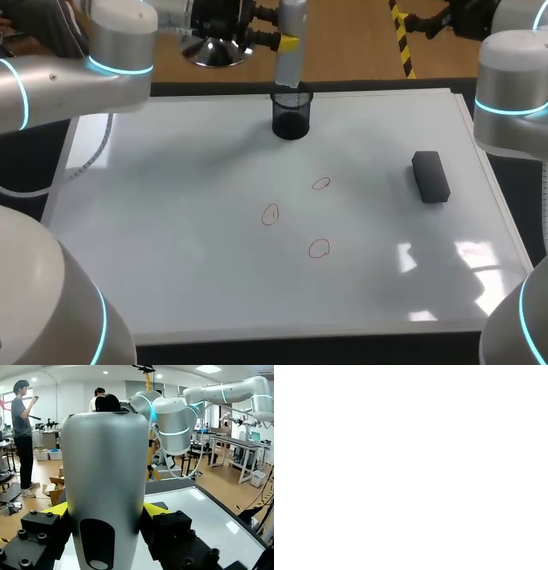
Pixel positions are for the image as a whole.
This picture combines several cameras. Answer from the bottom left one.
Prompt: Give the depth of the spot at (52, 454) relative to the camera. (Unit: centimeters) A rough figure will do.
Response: 319 centimeters

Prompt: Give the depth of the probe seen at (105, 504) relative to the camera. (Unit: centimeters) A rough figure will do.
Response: 8 centimeters

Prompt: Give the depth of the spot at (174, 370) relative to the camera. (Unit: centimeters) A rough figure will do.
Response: 340 centimeters

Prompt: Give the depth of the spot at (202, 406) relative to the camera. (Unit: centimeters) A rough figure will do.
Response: 63 centimeters

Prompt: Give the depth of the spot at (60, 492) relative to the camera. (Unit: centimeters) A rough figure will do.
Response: 134 centimeters

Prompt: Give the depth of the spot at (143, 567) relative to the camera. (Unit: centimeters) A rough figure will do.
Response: 27 centimeters

